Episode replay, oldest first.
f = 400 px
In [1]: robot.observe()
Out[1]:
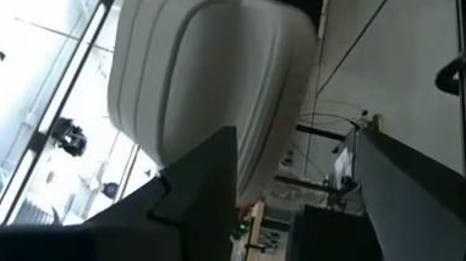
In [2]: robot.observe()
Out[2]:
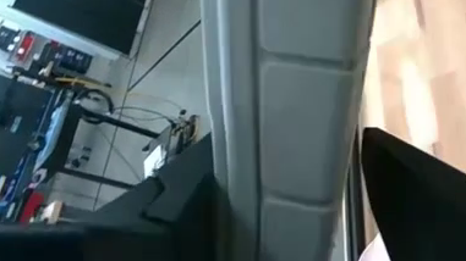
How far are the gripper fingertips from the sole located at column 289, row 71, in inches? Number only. 1.9
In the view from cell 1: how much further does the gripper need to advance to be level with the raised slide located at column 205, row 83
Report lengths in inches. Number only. 3.1
